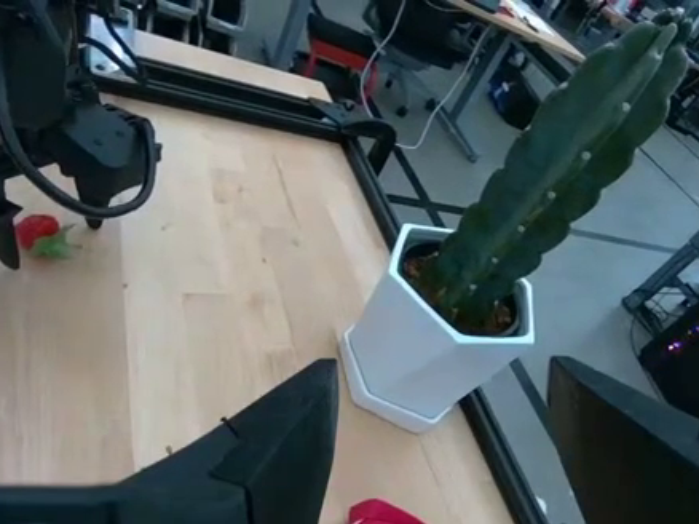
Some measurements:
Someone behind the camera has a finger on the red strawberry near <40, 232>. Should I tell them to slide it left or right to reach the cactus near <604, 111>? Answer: Right
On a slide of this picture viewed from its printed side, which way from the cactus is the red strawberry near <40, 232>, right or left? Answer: Left
